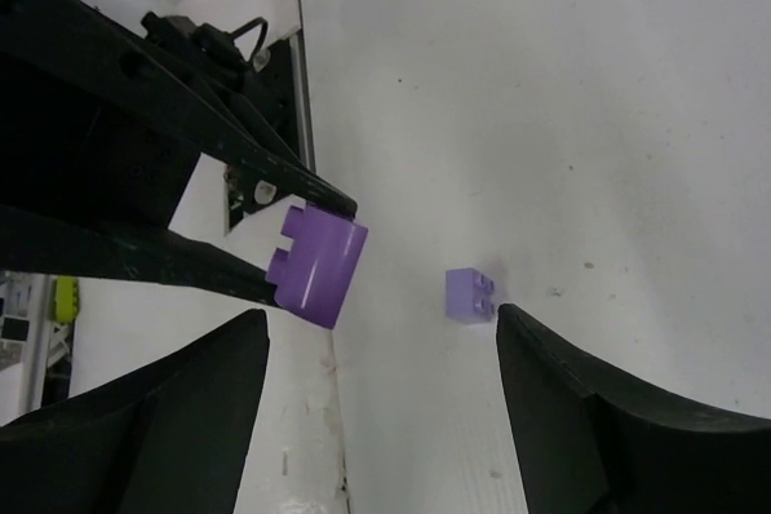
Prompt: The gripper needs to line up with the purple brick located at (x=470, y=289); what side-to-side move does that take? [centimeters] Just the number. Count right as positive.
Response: 5.1

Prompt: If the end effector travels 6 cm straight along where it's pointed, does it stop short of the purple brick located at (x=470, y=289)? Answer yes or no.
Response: yes

